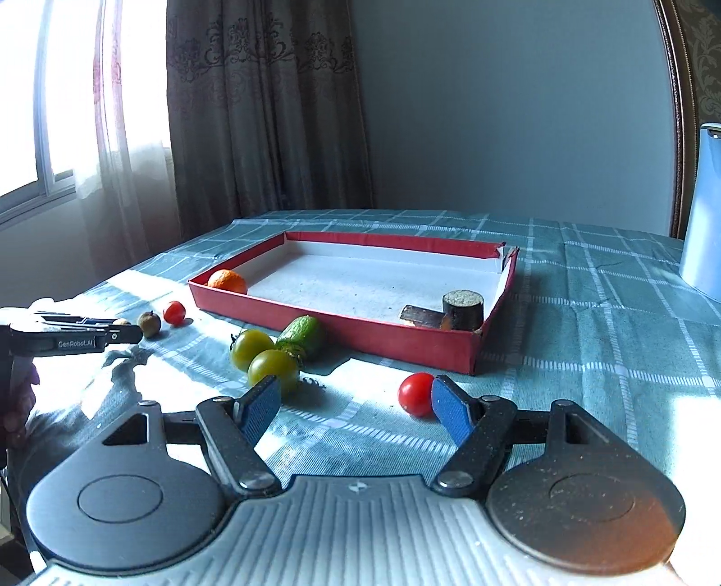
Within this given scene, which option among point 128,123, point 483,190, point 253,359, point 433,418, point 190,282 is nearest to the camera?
point 433,418

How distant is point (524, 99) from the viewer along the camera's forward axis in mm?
867

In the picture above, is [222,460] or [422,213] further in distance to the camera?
[422,213]

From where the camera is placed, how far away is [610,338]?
0.222 m

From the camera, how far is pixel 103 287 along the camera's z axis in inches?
19.04

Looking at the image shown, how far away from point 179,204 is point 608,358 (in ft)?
3.400

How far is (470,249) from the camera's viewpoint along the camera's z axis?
14.52 inches

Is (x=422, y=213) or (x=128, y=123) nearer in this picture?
(x=422, y=213)

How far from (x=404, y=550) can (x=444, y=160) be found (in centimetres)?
130.6

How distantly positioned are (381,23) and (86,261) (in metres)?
1.402

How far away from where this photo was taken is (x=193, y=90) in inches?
34.20

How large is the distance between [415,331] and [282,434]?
0.108 metres

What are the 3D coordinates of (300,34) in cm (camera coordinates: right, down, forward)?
(-22.1, -105.7, 102.1)

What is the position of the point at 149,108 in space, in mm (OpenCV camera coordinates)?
(-640, -590, 773)

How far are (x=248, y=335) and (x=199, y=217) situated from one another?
0.931 m

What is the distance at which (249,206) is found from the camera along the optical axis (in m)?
1.032

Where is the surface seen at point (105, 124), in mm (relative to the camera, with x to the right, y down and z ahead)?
(-735, -514, 683)

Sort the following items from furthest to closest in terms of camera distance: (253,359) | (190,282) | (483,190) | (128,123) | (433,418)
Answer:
(483,190) > (128,123) > (190,282) > (253,359) > (433,418)

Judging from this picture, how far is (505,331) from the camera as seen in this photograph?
0.261 m

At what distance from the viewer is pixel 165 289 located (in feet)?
1.417

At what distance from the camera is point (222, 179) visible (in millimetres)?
993

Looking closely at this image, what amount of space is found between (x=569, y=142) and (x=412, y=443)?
1.089 m

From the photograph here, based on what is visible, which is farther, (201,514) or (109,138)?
(109,138)
